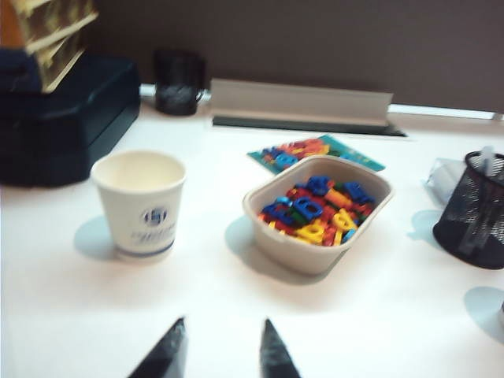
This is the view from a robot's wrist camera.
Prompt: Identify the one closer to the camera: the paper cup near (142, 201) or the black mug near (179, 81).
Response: paper cup

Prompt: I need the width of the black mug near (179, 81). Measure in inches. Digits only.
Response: 3.7

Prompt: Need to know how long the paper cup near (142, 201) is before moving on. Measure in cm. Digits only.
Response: 9.5

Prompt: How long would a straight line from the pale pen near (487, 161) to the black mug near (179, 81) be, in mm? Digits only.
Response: 463

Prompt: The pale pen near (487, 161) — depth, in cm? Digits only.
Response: 35.4

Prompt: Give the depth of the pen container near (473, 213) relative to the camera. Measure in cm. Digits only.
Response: 37.2

